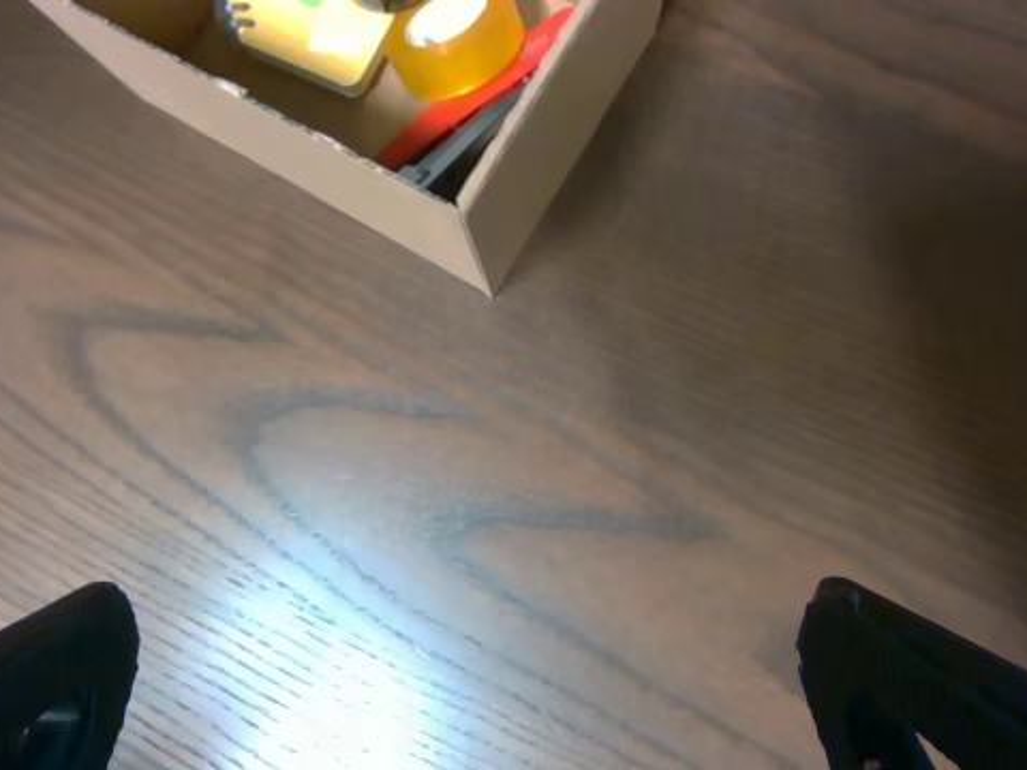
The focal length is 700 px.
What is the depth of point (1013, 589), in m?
0.25
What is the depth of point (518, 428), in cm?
28.2
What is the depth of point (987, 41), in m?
0.28
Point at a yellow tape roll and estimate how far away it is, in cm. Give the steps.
Location: (456, 39)
Endpoints: (388, 50), (518, 50)
Size in pixels = 518 - 388 = 130 px
Physical size ≈ 5.1 cm
Depth = focal length * physical size / size in pixels = 700 * 5.1 / 130 = 27.5 cm
